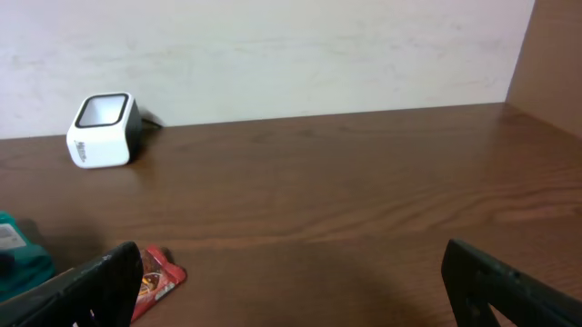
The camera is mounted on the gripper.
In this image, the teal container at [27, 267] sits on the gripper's left.
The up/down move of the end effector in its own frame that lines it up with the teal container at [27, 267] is 0.133 m down.
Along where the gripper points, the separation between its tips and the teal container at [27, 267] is 0.135 m.
